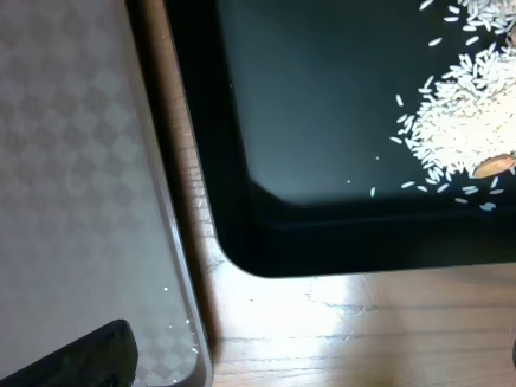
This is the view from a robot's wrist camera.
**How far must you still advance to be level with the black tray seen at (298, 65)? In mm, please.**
~129 millimeters

